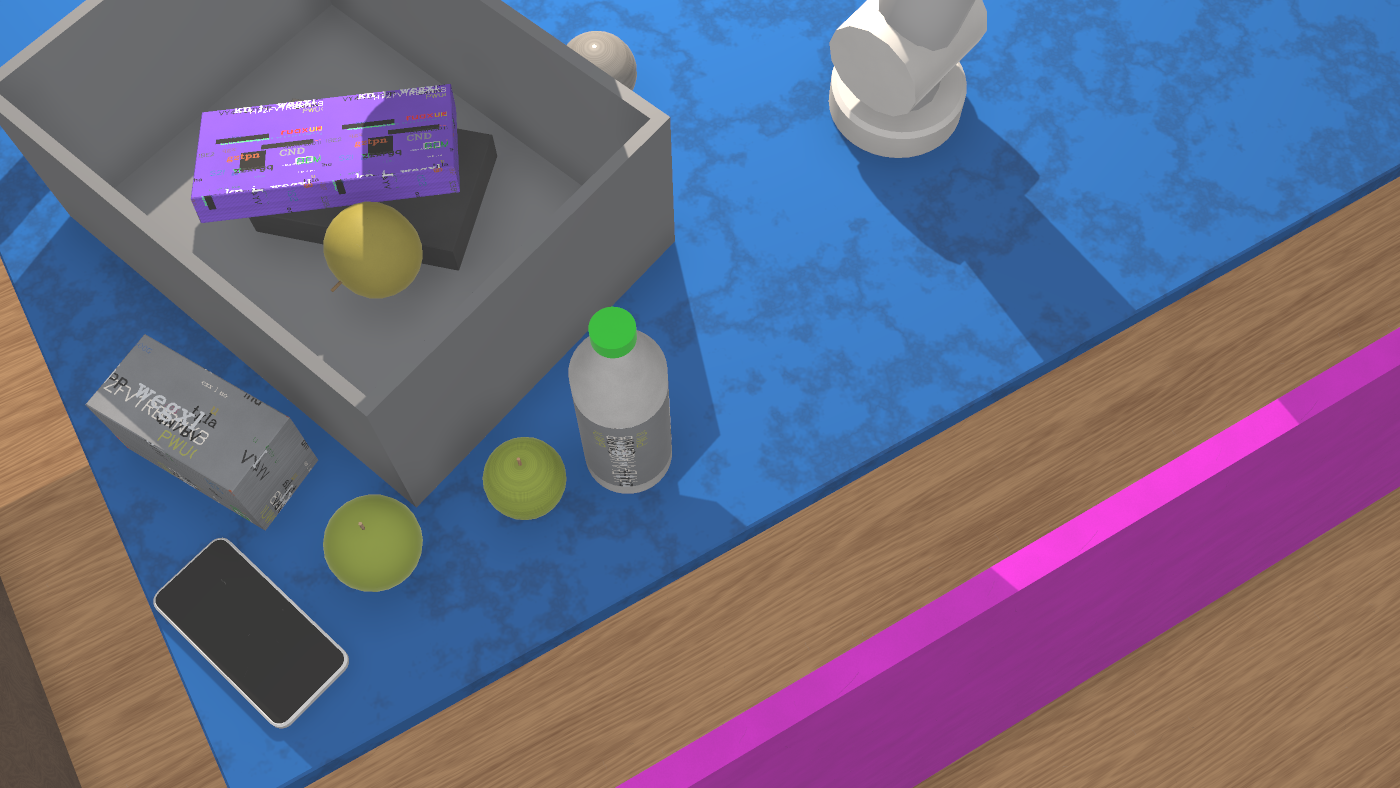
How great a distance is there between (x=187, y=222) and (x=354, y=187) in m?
0.19

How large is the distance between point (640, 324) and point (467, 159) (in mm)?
197

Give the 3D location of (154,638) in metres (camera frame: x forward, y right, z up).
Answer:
(1.798, -0.700, -0.314)

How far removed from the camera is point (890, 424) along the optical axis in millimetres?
1076

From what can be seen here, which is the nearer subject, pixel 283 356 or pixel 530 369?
pixel 283 356

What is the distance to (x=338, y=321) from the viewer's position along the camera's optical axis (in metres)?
1.11

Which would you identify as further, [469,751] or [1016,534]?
[1016,534]

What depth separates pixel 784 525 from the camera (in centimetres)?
185.9

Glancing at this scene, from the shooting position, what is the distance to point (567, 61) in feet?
3.32

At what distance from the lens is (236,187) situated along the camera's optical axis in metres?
1.05

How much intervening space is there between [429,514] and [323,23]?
47.5cm

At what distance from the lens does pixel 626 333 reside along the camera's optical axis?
34.52 inches

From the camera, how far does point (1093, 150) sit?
3.873ft

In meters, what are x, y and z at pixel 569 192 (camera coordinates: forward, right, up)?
(1.161, -0.108, 0.167)

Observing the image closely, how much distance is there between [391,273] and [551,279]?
0.445ft

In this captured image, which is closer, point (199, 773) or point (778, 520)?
point (778, 520)

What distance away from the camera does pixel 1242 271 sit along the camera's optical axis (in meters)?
2.02

